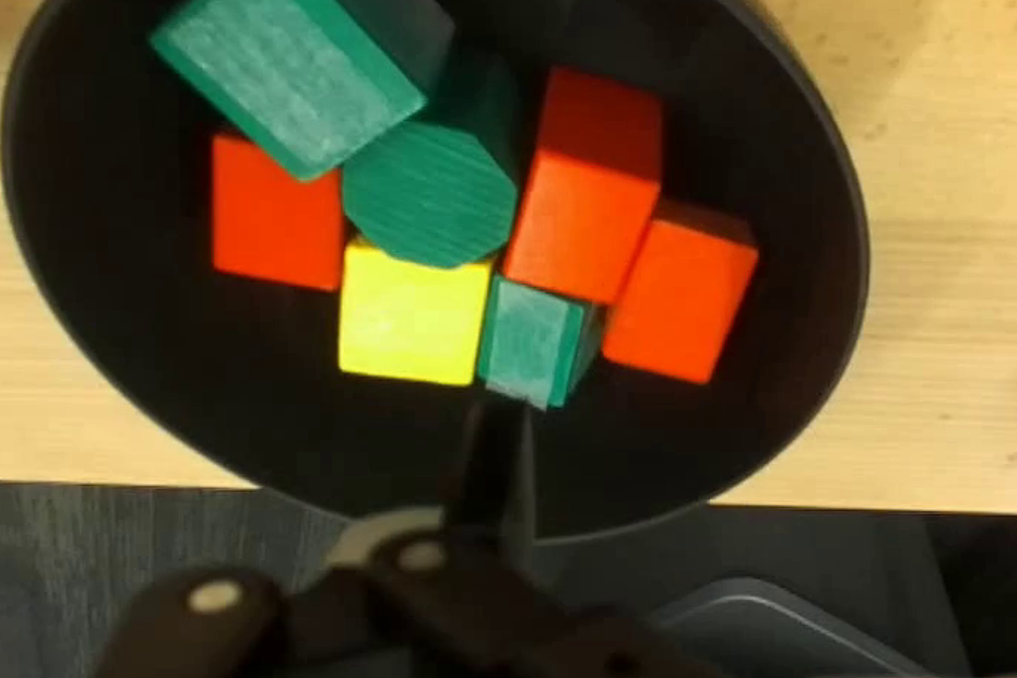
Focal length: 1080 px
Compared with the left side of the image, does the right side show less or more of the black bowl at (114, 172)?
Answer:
less
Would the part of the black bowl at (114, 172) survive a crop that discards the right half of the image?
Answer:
yes
